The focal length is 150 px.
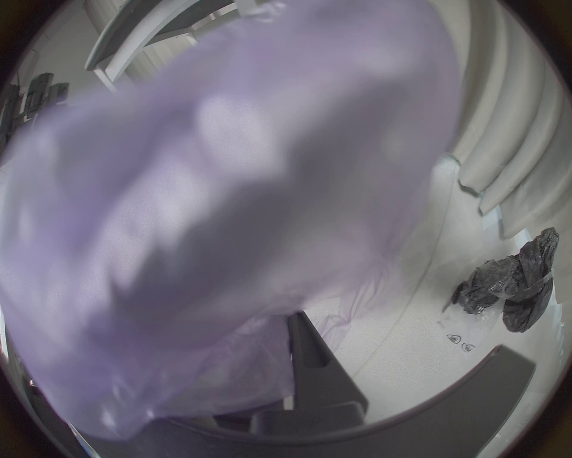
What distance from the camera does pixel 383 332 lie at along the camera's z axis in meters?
0.149

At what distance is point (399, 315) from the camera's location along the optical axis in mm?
145

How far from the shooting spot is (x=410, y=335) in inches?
5.45
